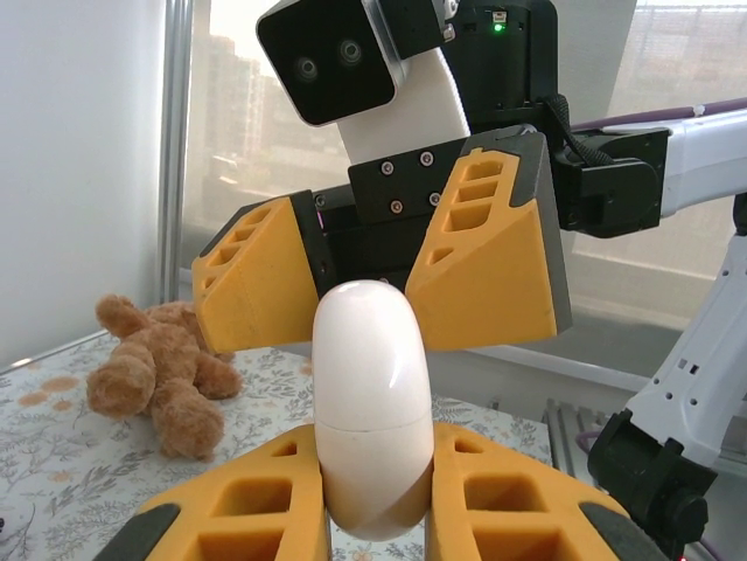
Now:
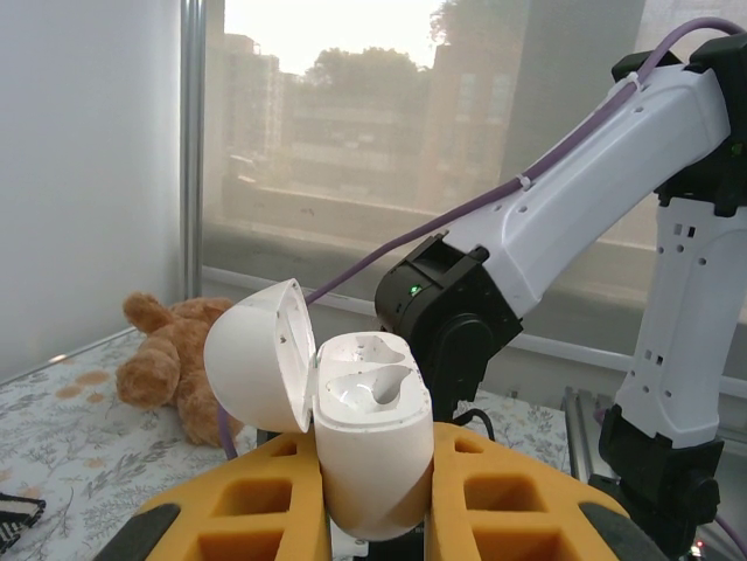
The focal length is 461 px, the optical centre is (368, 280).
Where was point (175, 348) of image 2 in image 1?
[151, 354]
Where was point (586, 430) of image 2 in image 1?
[569, 445]
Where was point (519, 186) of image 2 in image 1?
moved
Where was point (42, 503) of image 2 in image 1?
[1, 521]
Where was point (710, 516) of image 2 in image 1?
[697, 534]
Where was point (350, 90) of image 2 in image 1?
hidden
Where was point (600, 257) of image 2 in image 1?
[584, 271]
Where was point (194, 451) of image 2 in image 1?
[168, 464]
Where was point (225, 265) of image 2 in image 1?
hidden
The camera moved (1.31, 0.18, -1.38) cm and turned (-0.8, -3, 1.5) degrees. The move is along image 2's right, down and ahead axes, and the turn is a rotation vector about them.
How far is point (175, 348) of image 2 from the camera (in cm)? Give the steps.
Same point in image 1: (151, 354)
Lens distortion: small
Corrected for the turn = (151, 354) rotated by (0.8, 3, -1.5) degrees = (182, 351)
Shift in x = 182 - 175 = 7 px, too small to triangulate
Estimated depth ≈ 57.4 cm
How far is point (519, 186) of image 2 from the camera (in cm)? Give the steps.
Same point in image 1: it moved, so can't triangulate
Estimated depth ≈ 28.6 cm
